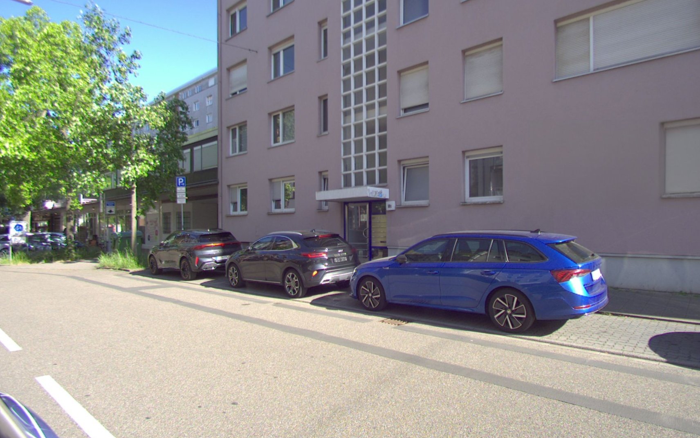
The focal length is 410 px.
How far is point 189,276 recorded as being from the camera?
12.9 metres

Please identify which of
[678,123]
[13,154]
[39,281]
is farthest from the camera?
[13,154]

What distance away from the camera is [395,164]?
12824 mm

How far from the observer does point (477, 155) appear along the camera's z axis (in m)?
11.1

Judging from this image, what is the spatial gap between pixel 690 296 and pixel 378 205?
1031 centimetres

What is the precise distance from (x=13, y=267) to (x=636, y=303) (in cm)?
2526

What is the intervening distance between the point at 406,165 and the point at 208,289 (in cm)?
684

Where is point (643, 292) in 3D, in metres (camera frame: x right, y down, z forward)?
(6.02, 1.46, 8.19)

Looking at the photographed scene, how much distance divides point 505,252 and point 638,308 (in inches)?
118

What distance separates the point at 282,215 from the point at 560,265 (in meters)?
12.5

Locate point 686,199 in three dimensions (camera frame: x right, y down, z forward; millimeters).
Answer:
(6656, -369, 7898)

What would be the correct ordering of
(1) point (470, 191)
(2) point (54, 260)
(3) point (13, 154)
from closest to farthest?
1. (1) point (470, 191)
2. (3) point (13, 154)
3. (2) point (54, 260)

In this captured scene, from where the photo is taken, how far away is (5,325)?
6.88 m

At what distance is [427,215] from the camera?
39.4 feet

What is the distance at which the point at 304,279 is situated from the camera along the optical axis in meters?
9.15

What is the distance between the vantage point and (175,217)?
28590mm

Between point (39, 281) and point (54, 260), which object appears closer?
point (39, 281)

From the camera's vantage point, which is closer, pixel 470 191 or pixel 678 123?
pixel 678 123

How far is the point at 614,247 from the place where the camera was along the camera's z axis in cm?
872

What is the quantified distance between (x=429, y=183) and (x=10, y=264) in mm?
21309

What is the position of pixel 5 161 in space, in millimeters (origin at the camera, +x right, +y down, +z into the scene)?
(-16904, -2767, 20545)

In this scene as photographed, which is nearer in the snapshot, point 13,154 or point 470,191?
point 470,191

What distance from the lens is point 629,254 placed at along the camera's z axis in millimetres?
8549
